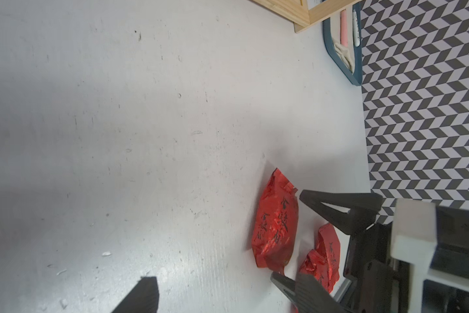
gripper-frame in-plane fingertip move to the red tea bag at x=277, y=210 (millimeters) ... 64 right; 64 down
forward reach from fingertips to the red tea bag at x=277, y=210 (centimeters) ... 12.2
